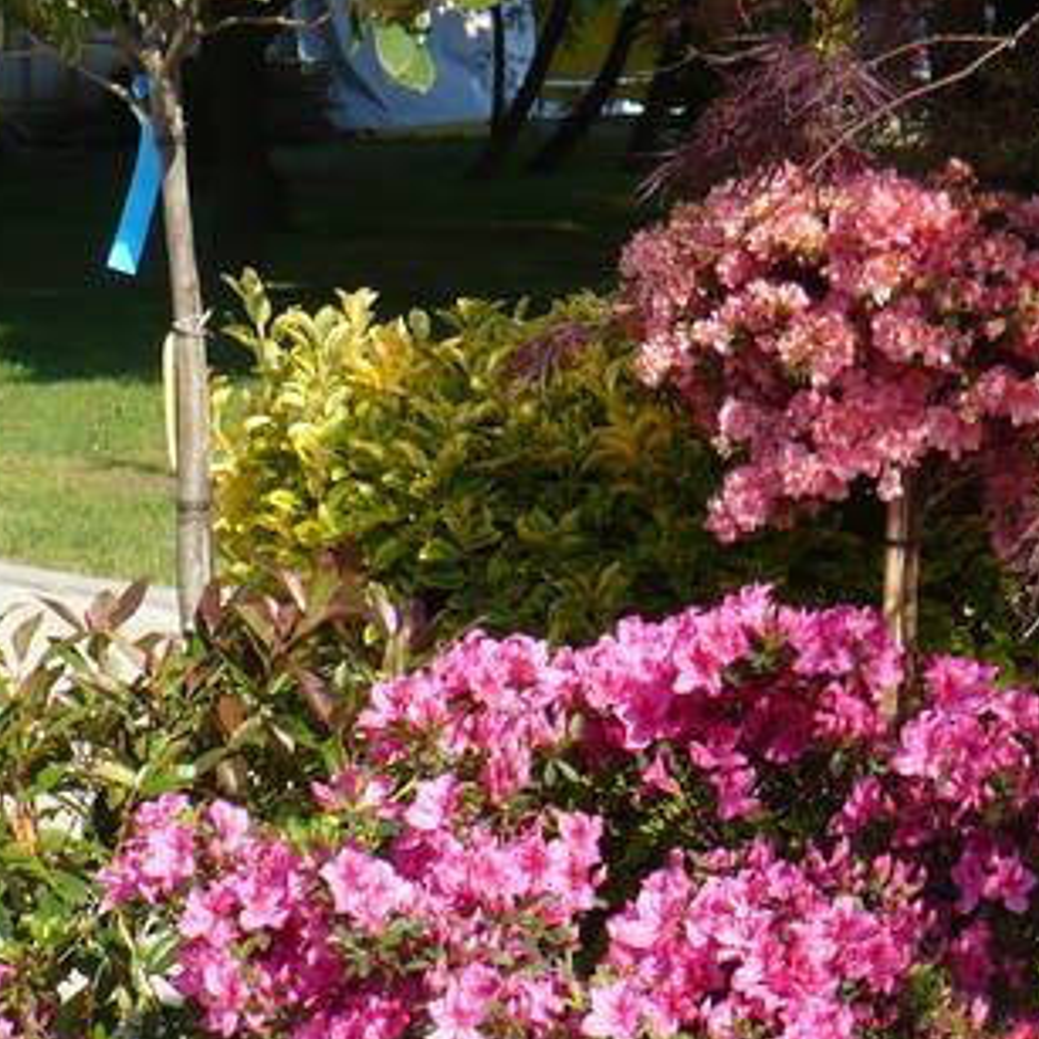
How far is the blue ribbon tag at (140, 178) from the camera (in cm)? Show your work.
Edges: (146, 83), (117, 275)
Physical size ≈ 31.0 cm
Apparent size = √((146 - 117)² + (275 - 83)²) = 194 px
Focal length ≈ 2820 px
Depth = focal length × physical size / apparent size = 2820 × 31.0 / 194 = 450.6 cm
